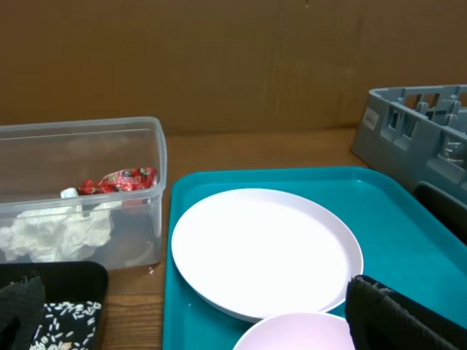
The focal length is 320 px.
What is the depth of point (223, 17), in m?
0.515
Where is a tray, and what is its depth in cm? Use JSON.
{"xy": [419, 261], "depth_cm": 32.2}
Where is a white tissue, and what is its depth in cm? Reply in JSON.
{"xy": [52, 234], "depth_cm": 27.9}
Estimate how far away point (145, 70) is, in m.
0.558
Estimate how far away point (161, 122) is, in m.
0.611
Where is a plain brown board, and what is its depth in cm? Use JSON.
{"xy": [222, 66], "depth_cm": 55.8}
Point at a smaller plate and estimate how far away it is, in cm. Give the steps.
Position in the image: (268, 254)
Edge pixels: (176, 265), (355, 240)
Span in pixels = sqrt((355 - 176)^2 + (265 - 240)^2) = 181 px
Real span: about 18.3 cm
Distance = focal length * real span / span in pixels = 320 * 18.3 / 181 = 32.4 cm
